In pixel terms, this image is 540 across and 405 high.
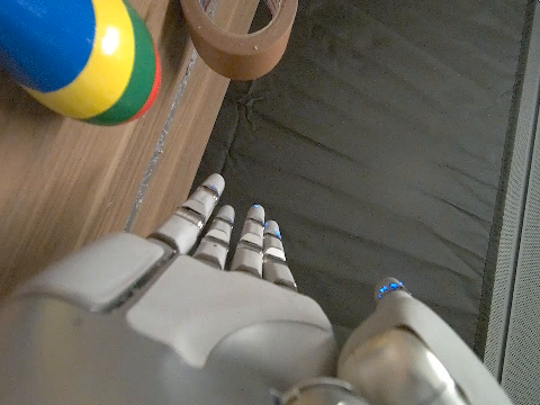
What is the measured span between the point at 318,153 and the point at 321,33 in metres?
0.323

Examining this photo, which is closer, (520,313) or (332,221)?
(332,221)

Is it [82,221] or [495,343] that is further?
[495,343]

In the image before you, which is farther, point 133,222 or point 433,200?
point 433,200

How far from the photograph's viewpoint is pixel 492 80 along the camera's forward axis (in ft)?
2.600

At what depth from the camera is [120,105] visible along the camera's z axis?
11.5 centimetres

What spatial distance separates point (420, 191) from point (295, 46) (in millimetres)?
483

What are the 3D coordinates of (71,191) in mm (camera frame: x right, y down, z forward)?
(-143, -7, 180)

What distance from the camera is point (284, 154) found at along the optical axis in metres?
0.615

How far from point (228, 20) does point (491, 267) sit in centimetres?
82.0

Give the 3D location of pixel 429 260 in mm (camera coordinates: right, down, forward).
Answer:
(398, 135, 633)

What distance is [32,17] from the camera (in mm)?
81

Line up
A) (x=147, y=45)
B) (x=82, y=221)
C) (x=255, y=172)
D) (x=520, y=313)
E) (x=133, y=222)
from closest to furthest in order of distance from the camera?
(x=147, y=45)
(x=82, y=221)
(x=133, y=222)
(x=255, y=172)
(x=520, y=313)

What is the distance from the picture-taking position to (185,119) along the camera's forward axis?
1.242ft

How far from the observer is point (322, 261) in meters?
0.583

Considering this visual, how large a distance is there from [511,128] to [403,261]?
1.765 ft

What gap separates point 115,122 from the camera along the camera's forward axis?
123 mm

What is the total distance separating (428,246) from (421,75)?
454 mm

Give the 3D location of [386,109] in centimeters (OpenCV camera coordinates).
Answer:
(31.6, -23.2, 69.9)

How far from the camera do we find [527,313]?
2.282ft

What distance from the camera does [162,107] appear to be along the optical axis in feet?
0.942

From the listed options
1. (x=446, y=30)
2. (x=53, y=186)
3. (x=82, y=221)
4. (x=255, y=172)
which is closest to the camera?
(x=53, y=186)

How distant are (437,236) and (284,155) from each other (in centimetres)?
43.7
